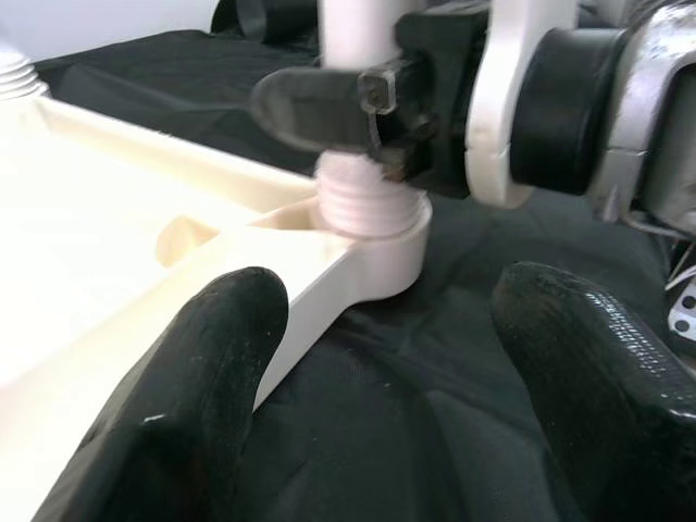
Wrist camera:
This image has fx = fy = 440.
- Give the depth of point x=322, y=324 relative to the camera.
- 20.6 centimetres
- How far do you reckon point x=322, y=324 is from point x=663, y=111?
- 14.9 centimetres
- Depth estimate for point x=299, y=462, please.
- 16.5 centimetres
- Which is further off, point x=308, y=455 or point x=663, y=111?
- Point x=308, y=455
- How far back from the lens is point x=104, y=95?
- 47.9 centimetres
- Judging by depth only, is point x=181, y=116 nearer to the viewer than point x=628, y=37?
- No
